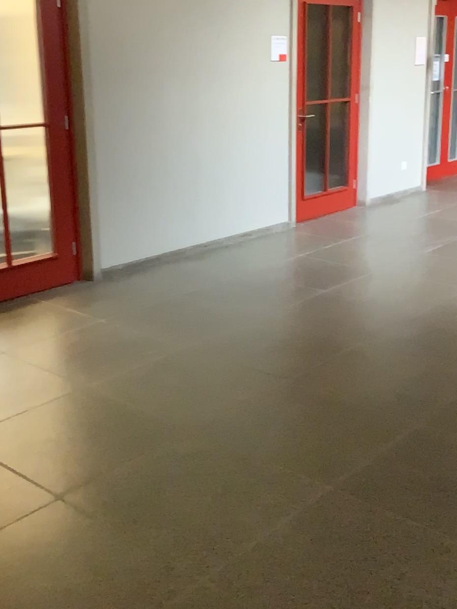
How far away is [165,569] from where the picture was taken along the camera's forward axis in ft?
8.03

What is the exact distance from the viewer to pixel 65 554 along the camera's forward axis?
2514mm

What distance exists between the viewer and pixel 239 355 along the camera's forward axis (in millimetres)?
4142

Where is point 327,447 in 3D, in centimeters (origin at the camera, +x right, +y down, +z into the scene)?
(39, 57, 319)

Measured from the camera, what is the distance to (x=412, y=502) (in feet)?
9.18

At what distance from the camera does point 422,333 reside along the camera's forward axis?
440 cm

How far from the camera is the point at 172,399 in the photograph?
11.9 ft

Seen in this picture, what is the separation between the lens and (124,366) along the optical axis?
3998mm

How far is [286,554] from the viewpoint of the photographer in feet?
8.27

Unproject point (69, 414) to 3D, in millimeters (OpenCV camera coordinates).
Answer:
(-694, 477, 3468)

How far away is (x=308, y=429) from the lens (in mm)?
3338
